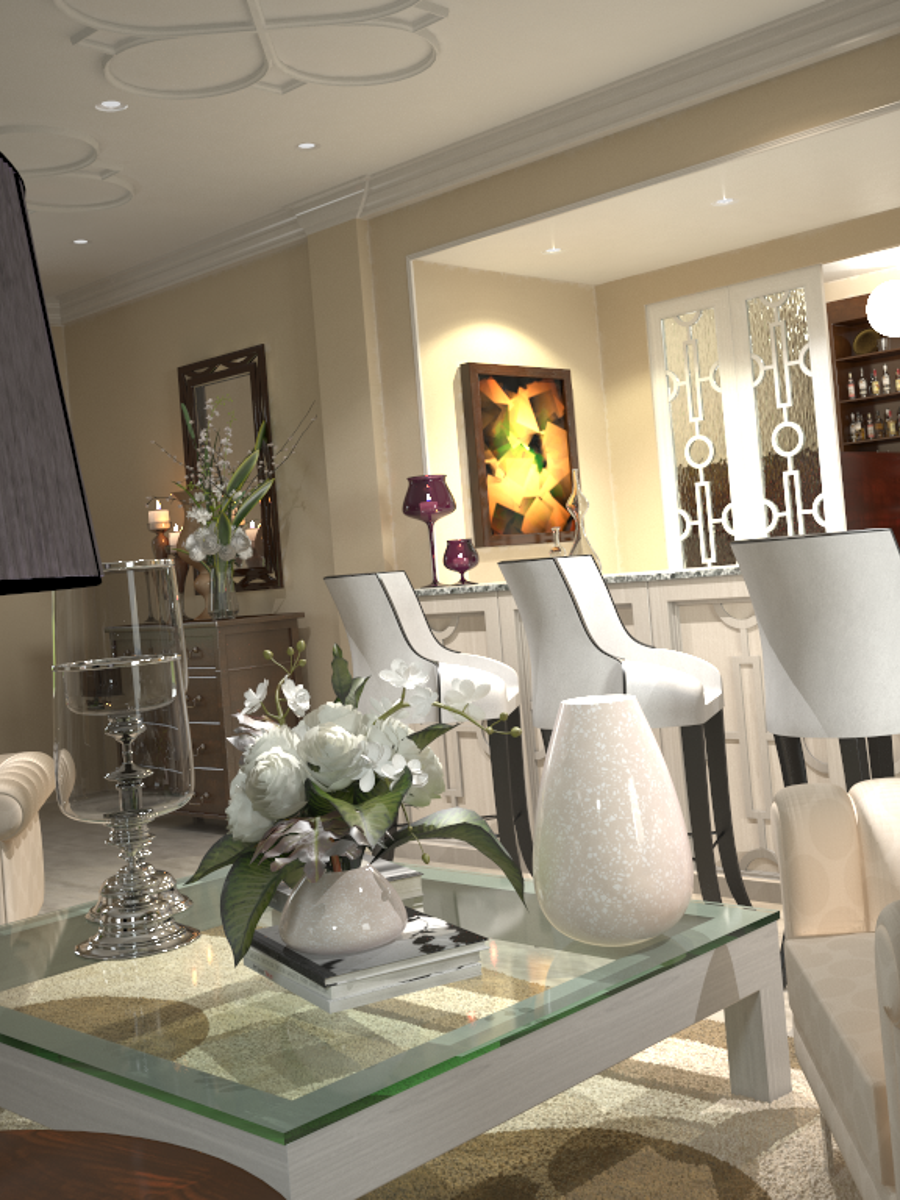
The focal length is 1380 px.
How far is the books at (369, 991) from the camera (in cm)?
218.3
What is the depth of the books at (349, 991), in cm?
218.9
